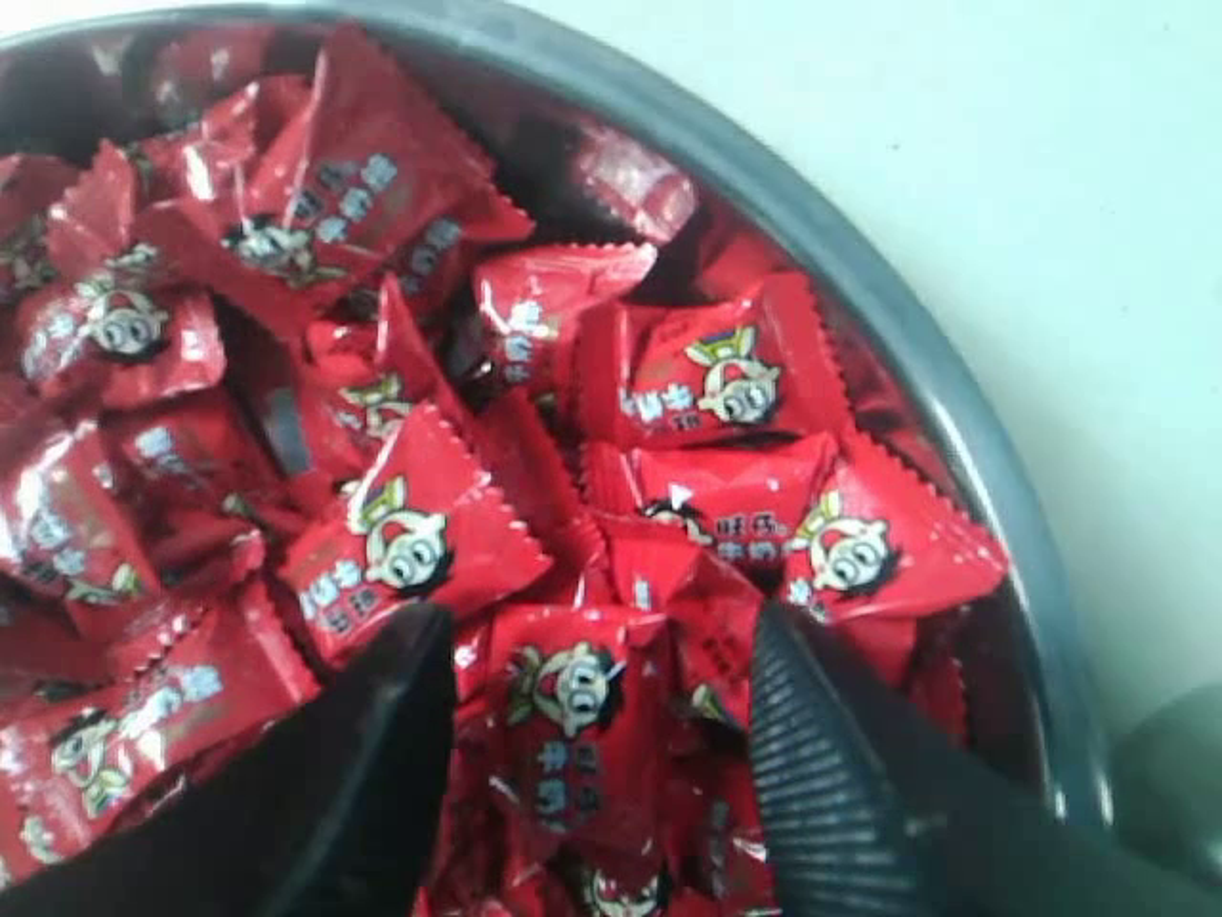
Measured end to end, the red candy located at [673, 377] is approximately 4 cm.
